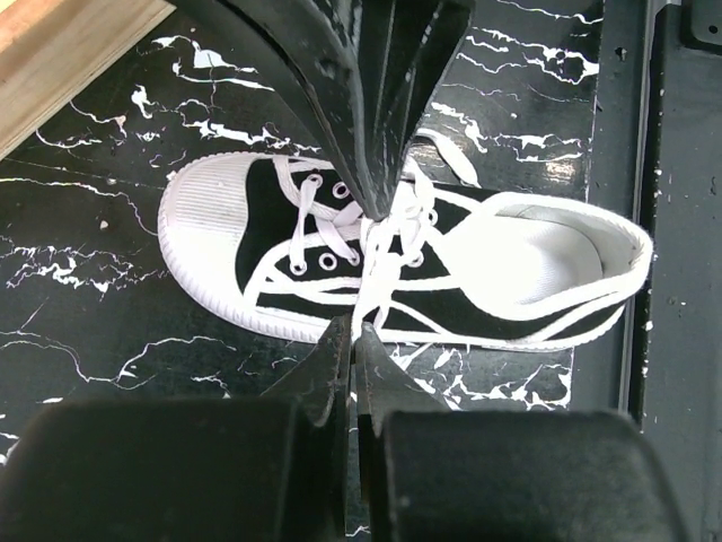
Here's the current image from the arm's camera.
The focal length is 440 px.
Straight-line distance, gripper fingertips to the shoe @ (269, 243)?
About 90 mm straight-line.

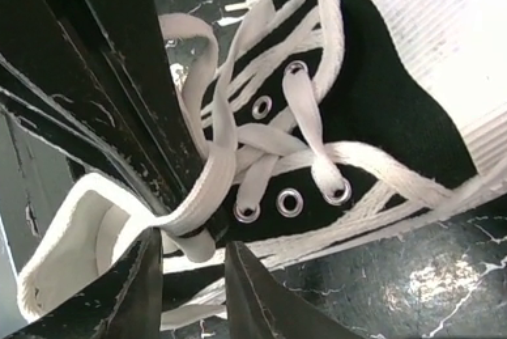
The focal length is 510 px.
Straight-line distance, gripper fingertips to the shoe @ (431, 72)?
About 83 mm straight-line.

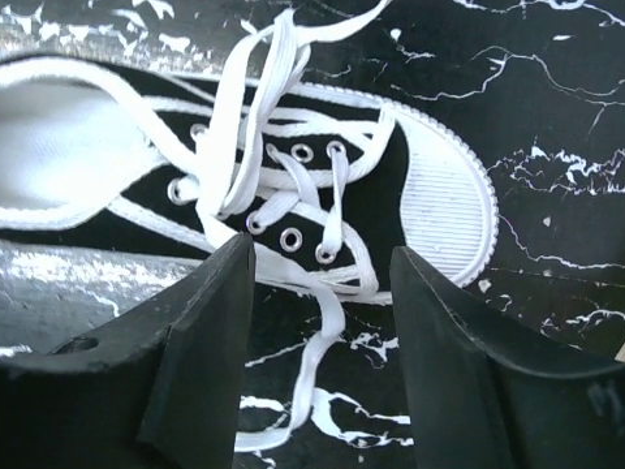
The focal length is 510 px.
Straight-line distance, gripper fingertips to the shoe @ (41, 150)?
About 126 mm straight-line.

